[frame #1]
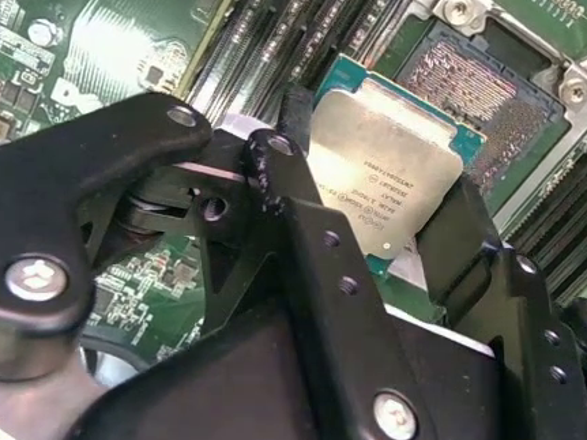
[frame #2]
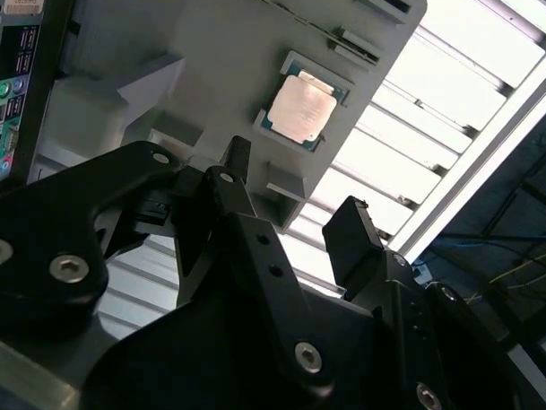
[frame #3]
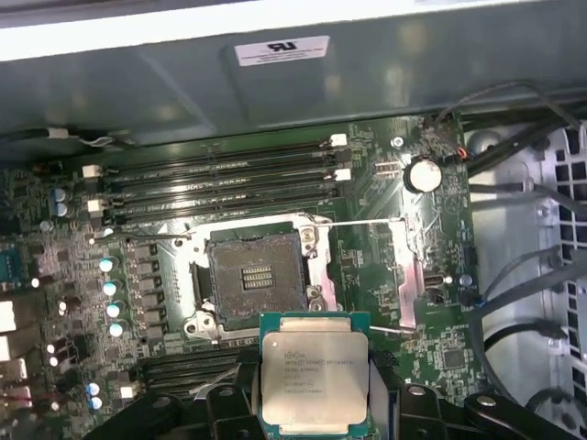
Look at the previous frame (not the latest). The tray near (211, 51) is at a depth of 262 mm.
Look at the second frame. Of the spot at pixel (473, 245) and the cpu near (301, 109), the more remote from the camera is the spot at pixel (473, 245).
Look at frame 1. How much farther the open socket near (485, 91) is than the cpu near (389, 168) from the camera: 22 mm.
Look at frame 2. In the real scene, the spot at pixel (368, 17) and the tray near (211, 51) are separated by 117 mm, point to point.
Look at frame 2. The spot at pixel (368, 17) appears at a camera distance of 250 mm.
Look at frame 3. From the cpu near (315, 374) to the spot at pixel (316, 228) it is 107 mm.
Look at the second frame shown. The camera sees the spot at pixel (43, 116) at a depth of 274 mm.
